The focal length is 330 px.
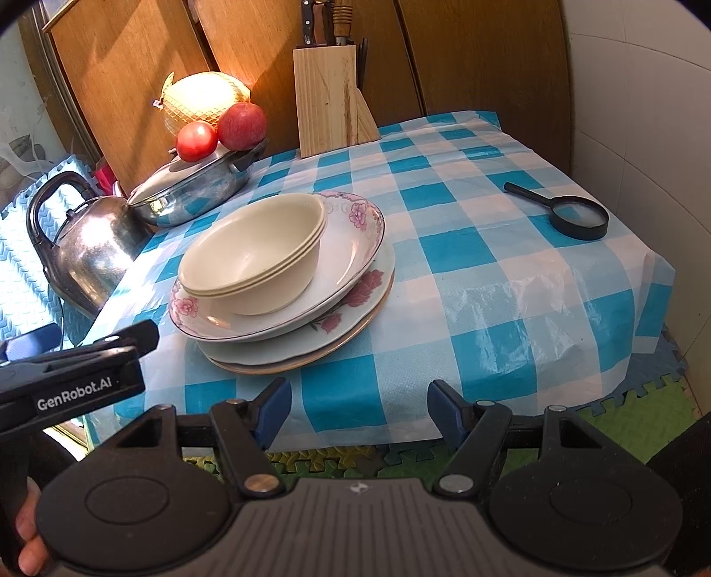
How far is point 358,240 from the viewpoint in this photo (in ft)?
0.833

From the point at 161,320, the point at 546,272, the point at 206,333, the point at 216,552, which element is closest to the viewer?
the point at 216,552

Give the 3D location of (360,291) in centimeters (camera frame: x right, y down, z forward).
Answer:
(0.2, -1.2, 23.1)

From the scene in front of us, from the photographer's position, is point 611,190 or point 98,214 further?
point 611,190

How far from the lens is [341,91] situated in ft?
1.648

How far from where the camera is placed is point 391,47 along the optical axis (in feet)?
1.640

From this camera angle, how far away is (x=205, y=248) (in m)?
0.246

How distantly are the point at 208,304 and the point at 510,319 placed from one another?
23.4 cm

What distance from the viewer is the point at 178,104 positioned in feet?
1.412

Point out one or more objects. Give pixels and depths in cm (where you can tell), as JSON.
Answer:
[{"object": "rose-patterned plate", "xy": [360, 293]}, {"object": "tan-rimmed plate", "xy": [311, 357], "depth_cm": 20.4}, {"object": "blue checked table", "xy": [467, 266], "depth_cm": 25.8}, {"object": "magnifying glass", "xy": [573, 218]}]

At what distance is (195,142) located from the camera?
42.2cm

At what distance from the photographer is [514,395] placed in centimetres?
21.3

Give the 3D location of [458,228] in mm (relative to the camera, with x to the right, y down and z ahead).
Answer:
(95, -76, 299)

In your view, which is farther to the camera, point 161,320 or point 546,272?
point 161,320

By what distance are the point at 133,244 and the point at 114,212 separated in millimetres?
77

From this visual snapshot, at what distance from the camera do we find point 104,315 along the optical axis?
14.68 inches

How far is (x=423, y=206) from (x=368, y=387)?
0.701ft

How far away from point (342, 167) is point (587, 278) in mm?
396
